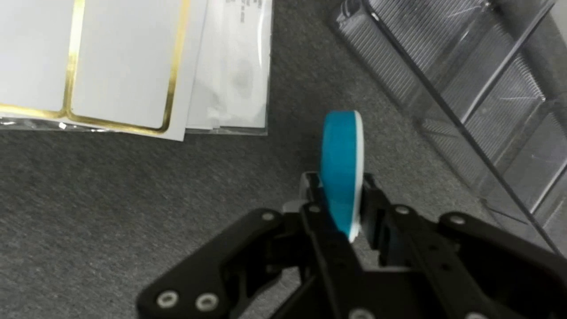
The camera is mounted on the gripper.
- Is the gold-lined white sheets at (x=128, y=57) nearer than 37 cm to the camera or not?
- Yes.
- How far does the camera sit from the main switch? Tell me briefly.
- I can't see the main switch here.
- How do pixel (x=229, y=162) and the blue disc compare, which is closer to the camera? Use a full sentence.
- Of pixel (x=229, y=162) and the blue disc, the camera is closer to the blue disc.
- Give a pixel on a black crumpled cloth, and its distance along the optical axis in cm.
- The camera can't see the black crumpled cloth from here.
